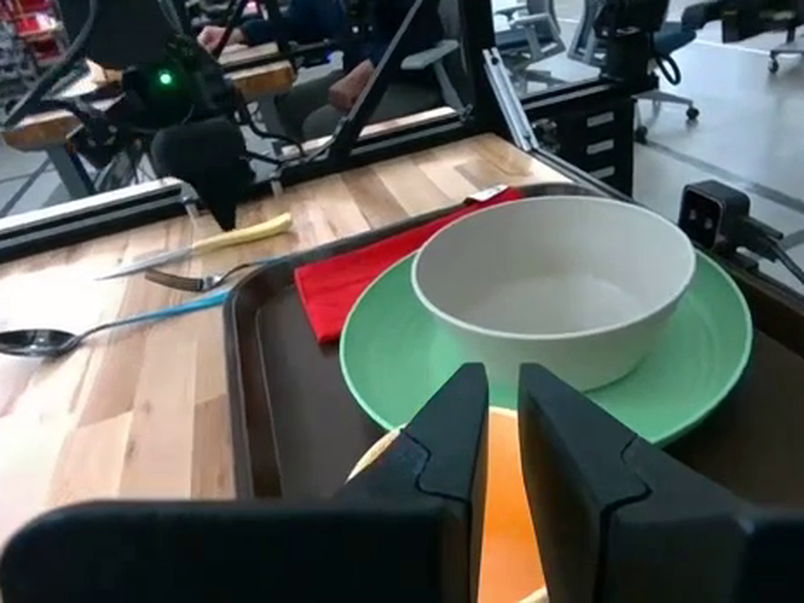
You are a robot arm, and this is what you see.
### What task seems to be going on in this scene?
Arranging tableware on a tray

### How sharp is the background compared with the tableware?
The background looks somewhat soft and blurry, while the tableware is fairly clear.

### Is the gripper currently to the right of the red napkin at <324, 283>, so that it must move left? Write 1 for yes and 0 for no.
1

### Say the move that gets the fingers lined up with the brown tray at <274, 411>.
The offset is 0.136 meters to the left and 0.149 meters down.

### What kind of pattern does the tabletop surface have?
Wood grain in butcher-block strips

